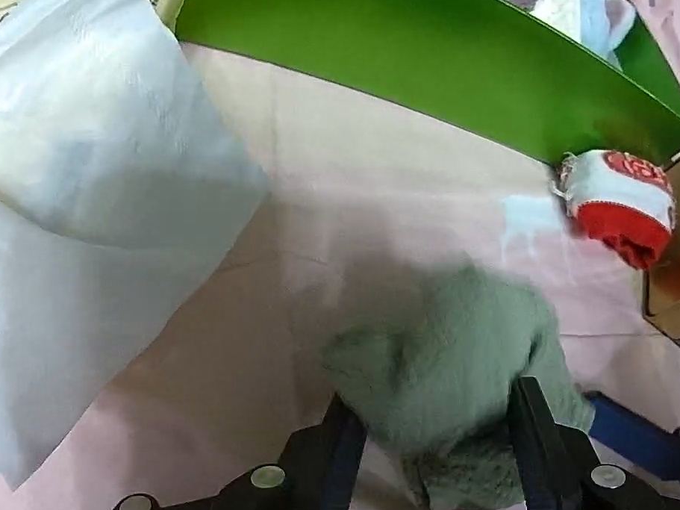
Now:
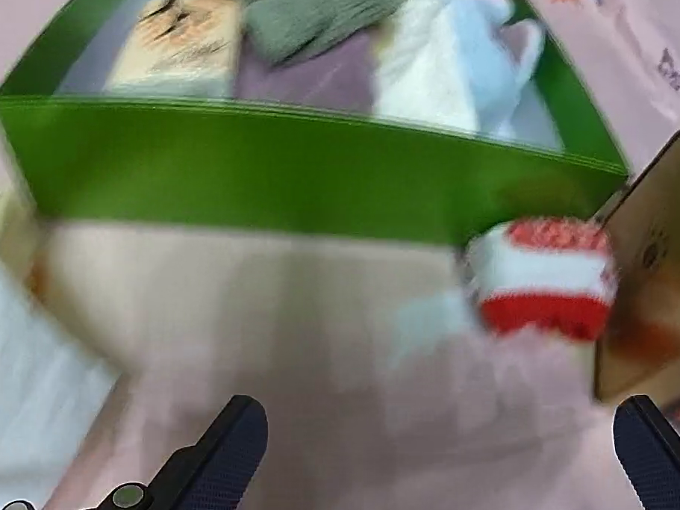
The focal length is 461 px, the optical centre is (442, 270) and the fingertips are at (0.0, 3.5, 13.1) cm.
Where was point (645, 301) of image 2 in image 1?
out of view
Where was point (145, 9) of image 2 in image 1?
out of view
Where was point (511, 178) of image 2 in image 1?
[608, 115]
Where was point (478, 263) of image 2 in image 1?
[576, 177]
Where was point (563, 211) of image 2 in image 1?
[642, 155]
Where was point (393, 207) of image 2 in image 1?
[520, 109]
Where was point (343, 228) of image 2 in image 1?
[463, 119]
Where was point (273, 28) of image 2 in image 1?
out of view
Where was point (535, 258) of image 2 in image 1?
[626, 180]
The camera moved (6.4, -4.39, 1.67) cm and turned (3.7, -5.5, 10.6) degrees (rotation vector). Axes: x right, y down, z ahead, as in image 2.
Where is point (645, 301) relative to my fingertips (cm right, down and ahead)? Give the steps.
In image 1: out of view, so can't triangulate
Depth by eye ≈ 19.4 cm
Right of the camera ≈ 9.2 cm
Down from the camera ≈ 1.4 cm
From the fingertips = (right, down, depth) − fingertips = (9.2, 1.4, 19.4) − (0.0, 3.5, 13.1) = (9.2, -2.1, 6.3) cm
Would the fingertips close on that exact spot? no
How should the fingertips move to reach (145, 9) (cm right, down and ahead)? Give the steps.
In image 1: out of view, so can't triangulate
Depth by eye ≈ 15.3 cm
Right of the camera ≈ -13.6 cm
Down from the camera ≈ -12.0 cm
From the fingertips = (right, down, depth) − fingertips = (-13.6, -12.0, 15.3) − (0.0, 3.5, 13.1) = (-13.6, -15.5, 2.2) cm
Would the fingertips close on that exact spot? no
